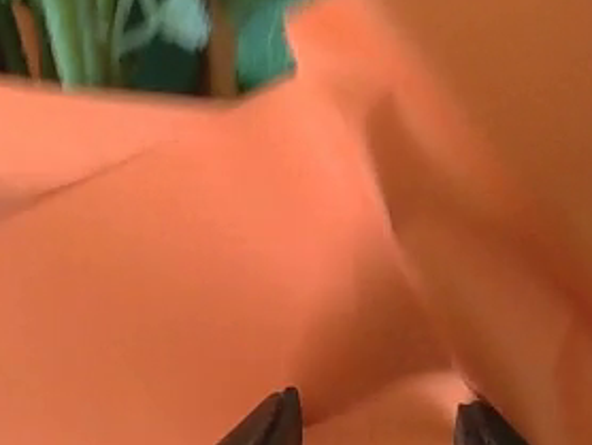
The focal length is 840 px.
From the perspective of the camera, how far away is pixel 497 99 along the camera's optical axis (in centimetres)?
11.5

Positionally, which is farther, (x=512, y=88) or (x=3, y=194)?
(x=3, y=194)

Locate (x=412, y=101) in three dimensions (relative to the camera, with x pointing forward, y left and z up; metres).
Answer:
(0.119, -0.017, 0.017)

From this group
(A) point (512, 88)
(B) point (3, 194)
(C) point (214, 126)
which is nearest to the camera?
(A) point (512, 88)

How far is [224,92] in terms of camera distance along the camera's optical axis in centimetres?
15.2

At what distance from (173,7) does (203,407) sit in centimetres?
7.1

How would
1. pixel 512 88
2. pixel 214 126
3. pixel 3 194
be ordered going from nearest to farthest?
pixel 512 88 → pixel 214 126 → pixel 3 194

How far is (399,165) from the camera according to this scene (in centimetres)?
12.3

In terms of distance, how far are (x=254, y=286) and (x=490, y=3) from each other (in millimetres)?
65

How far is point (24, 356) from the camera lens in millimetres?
161

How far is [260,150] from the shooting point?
143mm

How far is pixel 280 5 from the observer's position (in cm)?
14.2

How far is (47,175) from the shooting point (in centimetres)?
16.6

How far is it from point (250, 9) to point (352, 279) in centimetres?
4.8

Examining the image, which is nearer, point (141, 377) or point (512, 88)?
point (512, 88)

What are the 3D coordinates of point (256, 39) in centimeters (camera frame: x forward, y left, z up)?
(14.5, 0.6, 3.0)

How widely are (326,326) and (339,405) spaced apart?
16mm

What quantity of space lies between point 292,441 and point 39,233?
0.205 feet

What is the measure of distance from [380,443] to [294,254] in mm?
38

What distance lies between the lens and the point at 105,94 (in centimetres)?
15.6

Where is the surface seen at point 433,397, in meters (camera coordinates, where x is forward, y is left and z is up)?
(0.143, -0.024, -0.030)

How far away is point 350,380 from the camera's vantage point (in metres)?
0.150
